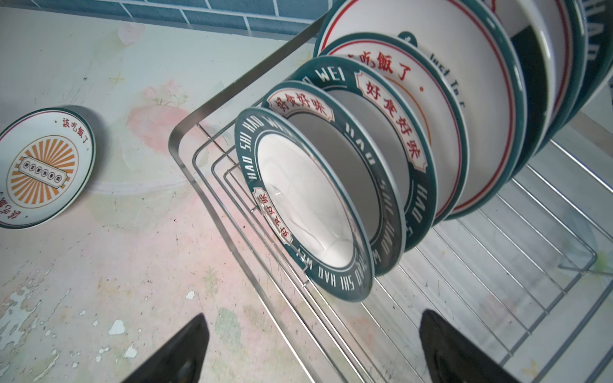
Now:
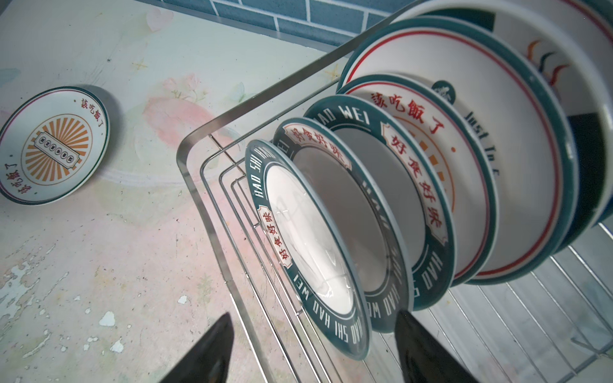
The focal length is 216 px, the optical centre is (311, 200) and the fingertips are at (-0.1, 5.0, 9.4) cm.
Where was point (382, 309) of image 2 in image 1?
[381, 252]
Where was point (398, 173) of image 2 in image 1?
[376, 120]
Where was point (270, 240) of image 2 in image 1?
[268, 221]
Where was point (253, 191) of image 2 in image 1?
[246, 174]
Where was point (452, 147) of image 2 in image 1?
[420, 86]
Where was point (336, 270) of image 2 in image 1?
[335, 235]
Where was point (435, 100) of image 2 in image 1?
[400, 45]
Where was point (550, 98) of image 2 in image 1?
[496, 24]
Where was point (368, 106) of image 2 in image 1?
[342, 60]
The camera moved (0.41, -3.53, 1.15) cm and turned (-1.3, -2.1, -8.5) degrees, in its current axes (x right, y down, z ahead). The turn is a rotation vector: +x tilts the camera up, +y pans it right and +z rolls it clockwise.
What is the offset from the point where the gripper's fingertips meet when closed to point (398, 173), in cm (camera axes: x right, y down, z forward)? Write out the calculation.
Match in image 1: (376, 120)
Lens distortion: small
With the camera's turn undone = (376, 120) rotated by (1.3, 2.1, 8.5) degrees = (397, 125)
Disparity in y = 125 − 173 = -48 px
Pixels from centre = 125 − 200 = -75 px
Depth = (focal length × move down − pixels from centre × move ahead) ÷ disparity = (216 × (-3.53) − (-75) × 1.15) ÷ (-48) = (-762.48 − (-86.25)) ÷ (-48) = -676.23 ÷ (-48) = 14.1 cm
Right of the camera ≈ 5.7 cm
Down from the camera ≈ -1.6 cm
From the fingertips = (right, down, depth) − fingertips = (5.7, -1.6, 14.1) − (-0.1, 5.0, 9.4) = (5.8, -6.6, 4.7) cm
If I closed now, would that point be between the fingertips? no
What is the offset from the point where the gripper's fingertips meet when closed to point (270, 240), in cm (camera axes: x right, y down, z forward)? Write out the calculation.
Match in image 1: (268, 221)
Lens distortion: small
With the camera's turn undone = (268, 221) rotated by (1.3, 2.1, 8.5) degrees = (274, 210)
Disparity in y = 210 − 240 = -30 px
Pixels from centre = 210 − 200 = 10 px
Depth = (focal length × move down − pixels from centre × move ahead) ÷ disparity = (216 × (-3.53) − 10 × 1.15) ÷ (-30) = (-762.48 − 11.5) ÷ (-30) = -773.98 ÷ (-30) = 25.8 cm
Right of the camera ≈ -4.9 cm
Down from the camera ≈ 4.5 cm
From the fingertips = (right, down, depth) − fingertips = (-4.9, 4.5, 25.8) − (-0.1, 5.0, 9.4) = (-4.8, -0.5, 16.4) cm
If I closed now, would that point be between the fingertips? no
